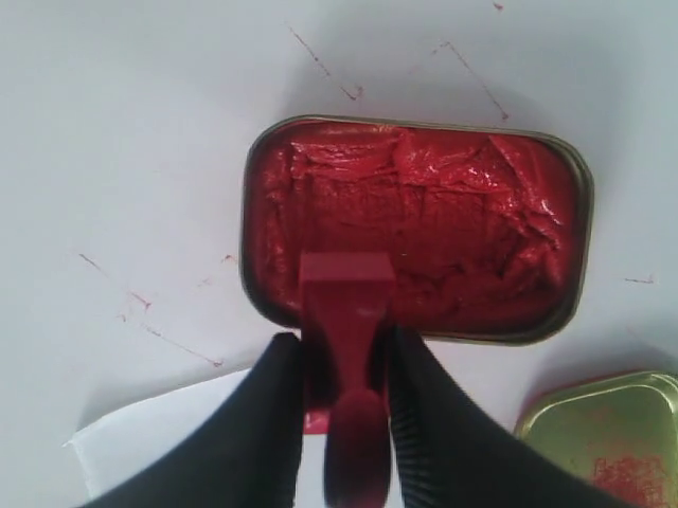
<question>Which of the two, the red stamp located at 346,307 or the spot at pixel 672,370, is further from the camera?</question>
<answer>the spot at pixel 672,370</answer>
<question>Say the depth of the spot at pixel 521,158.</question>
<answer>8.3 in</answer>
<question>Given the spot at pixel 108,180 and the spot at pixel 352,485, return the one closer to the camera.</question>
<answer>the spot at pixel 352,485</answer>
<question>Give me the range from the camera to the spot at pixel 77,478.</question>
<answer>9.5 in</answer>
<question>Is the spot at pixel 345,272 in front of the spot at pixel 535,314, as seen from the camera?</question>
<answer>yes</answer>
